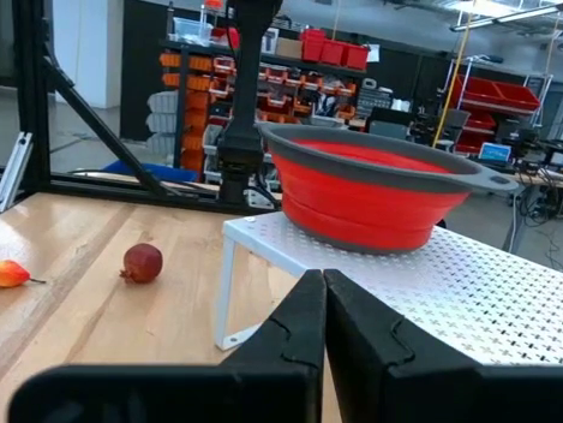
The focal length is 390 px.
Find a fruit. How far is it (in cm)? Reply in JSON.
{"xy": [143, 258], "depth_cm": 47.0}
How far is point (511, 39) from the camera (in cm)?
489.3
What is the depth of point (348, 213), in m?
0.298
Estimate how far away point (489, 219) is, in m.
4.217
